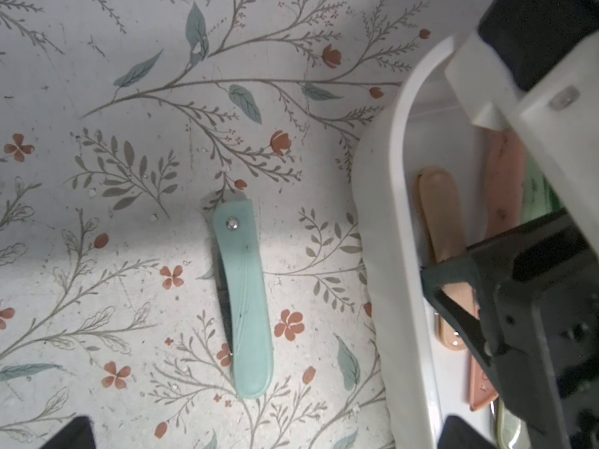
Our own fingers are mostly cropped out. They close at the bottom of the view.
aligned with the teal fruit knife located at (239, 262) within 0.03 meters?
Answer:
yes
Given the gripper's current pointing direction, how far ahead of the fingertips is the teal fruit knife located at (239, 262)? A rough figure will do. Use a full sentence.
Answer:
The fingertips would draw even with the teal fruit knife located at (239, 262) after a forward move of 9 centimeters.
